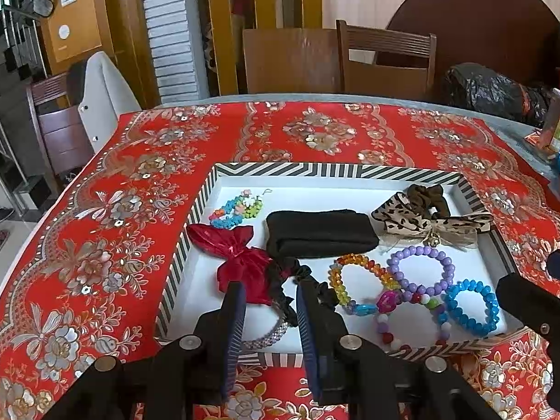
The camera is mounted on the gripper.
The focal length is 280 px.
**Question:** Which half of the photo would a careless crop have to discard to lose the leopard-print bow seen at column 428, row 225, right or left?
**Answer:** right

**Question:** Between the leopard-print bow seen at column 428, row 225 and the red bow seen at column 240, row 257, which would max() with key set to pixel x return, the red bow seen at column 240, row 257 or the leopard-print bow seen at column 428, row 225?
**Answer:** the leopard-print bow

